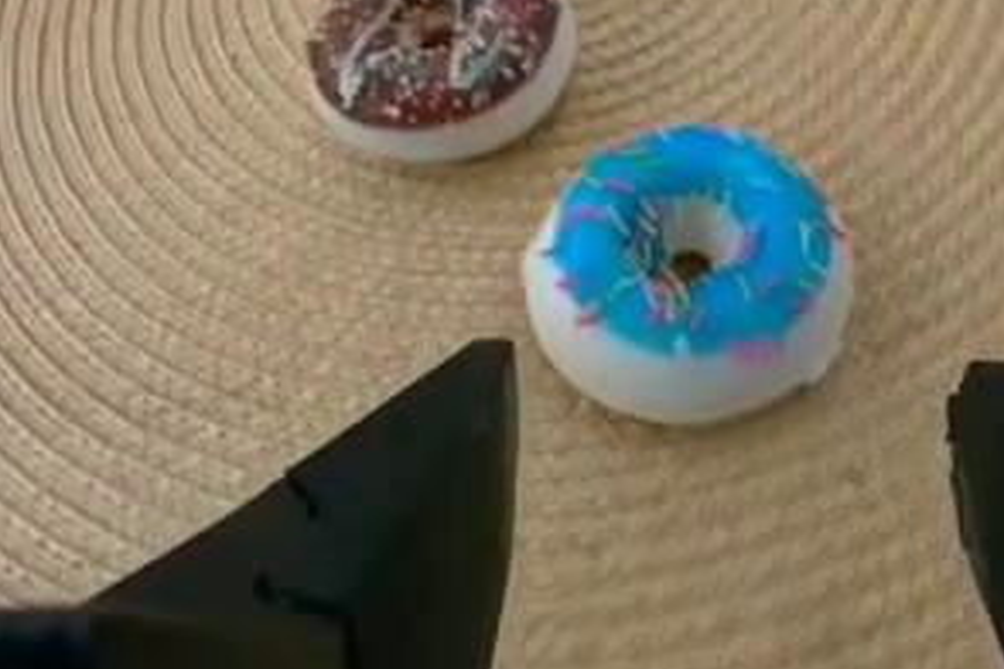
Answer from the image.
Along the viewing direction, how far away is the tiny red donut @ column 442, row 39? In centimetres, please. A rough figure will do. 20 centimetres
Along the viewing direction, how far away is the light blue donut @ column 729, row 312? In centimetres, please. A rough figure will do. 16 centimetres
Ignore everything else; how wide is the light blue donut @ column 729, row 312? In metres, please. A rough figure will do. 0.04 metres
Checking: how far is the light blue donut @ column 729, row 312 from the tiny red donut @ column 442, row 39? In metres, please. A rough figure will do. 0.07 metres
